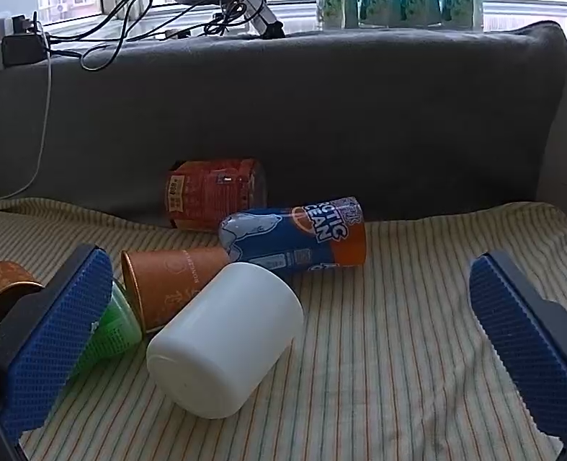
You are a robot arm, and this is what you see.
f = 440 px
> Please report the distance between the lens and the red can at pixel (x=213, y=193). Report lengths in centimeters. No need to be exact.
45 cm
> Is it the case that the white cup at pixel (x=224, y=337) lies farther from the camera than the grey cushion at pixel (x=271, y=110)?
no
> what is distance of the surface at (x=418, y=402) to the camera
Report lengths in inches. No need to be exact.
11 in
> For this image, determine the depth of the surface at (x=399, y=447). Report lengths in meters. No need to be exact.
0.25 m
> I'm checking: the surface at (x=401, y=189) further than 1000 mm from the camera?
no
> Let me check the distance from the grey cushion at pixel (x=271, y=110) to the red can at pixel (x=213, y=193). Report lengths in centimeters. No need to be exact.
11 cm
